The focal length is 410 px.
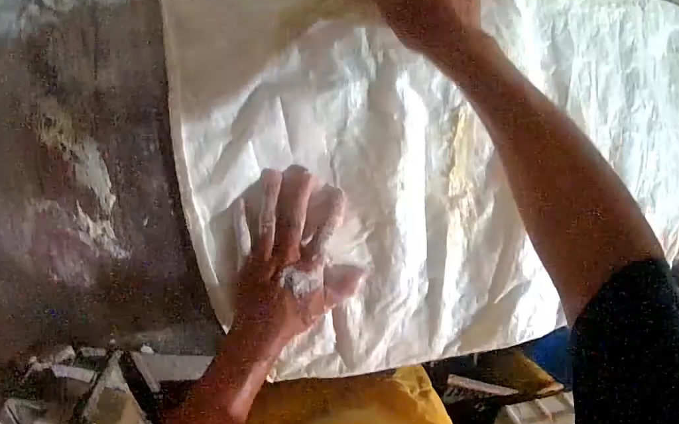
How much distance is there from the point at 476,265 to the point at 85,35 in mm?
519

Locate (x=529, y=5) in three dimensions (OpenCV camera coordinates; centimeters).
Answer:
(22.4, -23.7, 39.4)

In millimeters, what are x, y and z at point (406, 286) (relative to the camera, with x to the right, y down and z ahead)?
(77, 86, 462)

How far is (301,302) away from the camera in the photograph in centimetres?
41.5

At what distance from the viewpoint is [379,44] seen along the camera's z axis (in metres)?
0.374

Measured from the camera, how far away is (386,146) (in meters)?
0.409

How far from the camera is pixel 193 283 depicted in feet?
1.400

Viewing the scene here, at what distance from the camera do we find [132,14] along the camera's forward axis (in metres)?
0.353

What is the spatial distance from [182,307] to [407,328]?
269 mm

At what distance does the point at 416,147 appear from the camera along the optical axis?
1.360 ft

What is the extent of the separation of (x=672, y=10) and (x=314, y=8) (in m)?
0.553

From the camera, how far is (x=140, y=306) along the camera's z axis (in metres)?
0.435

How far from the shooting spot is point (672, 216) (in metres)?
0.508

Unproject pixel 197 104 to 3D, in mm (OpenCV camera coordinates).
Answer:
(-142, -107, 381)

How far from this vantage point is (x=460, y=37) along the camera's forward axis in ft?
0.962

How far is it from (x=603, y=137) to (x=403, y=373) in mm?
460

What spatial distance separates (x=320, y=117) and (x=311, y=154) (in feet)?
0.135
